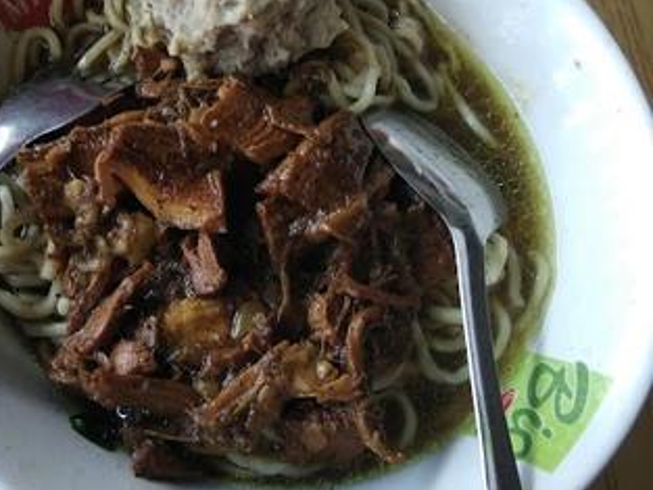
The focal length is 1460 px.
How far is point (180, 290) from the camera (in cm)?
36.7
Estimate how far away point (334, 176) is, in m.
0.375
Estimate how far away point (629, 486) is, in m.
0.370
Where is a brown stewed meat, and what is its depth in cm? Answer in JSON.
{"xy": [232, 276], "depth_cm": 36.8}
